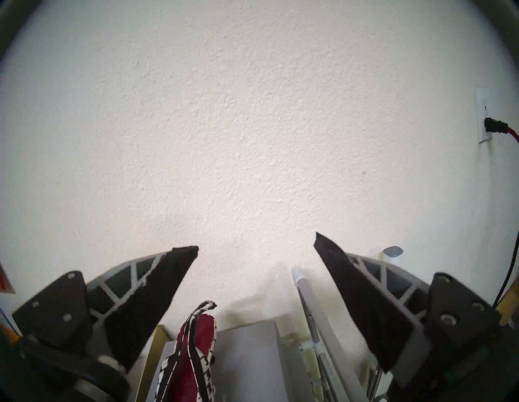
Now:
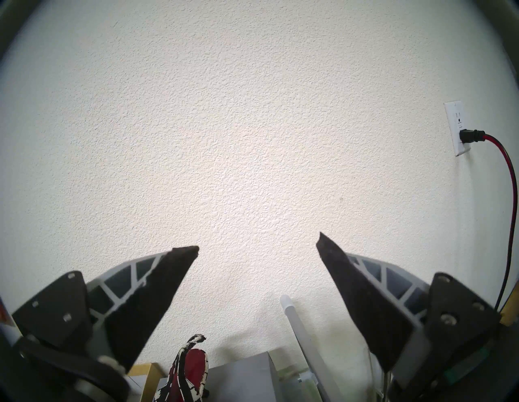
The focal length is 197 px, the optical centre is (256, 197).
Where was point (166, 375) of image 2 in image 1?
[173, 339]
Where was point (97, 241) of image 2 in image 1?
[105, 203]
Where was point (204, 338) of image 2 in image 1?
[215, 305]
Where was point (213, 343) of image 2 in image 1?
[221, 307]
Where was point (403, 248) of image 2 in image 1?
[417, 229]
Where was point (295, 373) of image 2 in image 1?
[296, 340]
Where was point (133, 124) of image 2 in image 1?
[144, 77]
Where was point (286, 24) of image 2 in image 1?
out of view
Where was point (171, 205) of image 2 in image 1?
[183, 168]
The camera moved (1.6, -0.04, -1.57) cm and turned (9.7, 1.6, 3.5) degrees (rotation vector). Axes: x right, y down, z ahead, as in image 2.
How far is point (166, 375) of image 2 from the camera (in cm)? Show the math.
In image 1: (173, 339)
Lens distortion: too large to triangulate
Estimated depth ≈ 30.0 cm
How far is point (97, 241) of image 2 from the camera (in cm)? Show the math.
In image 1: (105, 203)
Lens distortion: too large to triangulate
Estimated depth ≈ 26.7 cm
